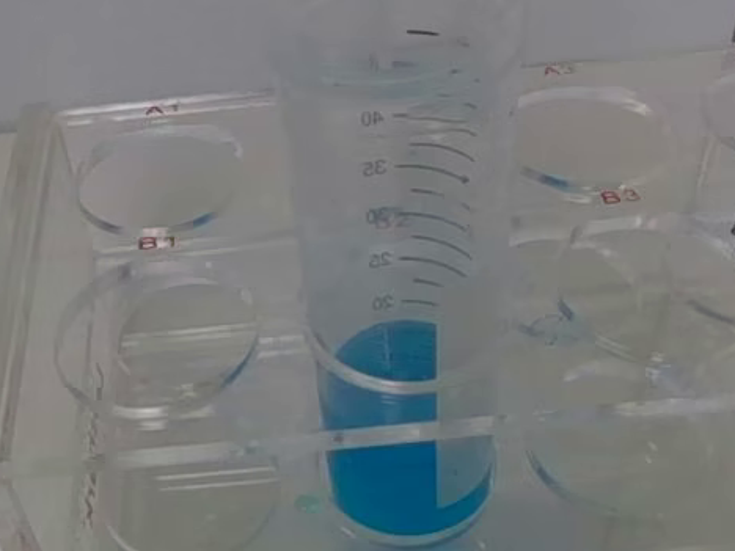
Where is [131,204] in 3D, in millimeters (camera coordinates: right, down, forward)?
(-43, -13, 180)

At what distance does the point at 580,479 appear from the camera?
0.735 feet

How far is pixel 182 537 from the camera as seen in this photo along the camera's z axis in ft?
0.71

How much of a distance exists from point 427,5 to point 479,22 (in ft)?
0.06

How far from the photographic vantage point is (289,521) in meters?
0.22

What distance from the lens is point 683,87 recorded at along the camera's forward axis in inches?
7.76

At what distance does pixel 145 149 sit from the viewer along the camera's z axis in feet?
0.62

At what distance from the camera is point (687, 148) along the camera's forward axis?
0.634ft

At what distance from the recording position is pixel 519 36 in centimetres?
31.2

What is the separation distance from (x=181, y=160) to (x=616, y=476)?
0.12 meters

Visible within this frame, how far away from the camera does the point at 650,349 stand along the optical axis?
0.24 metres

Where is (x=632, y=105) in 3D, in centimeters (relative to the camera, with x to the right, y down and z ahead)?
(4.9, -3.2, 19.6)

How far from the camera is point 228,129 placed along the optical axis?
19.1 centimetres

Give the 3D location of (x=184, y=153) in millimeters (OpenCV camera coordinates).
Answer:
(-35, -23, 187)
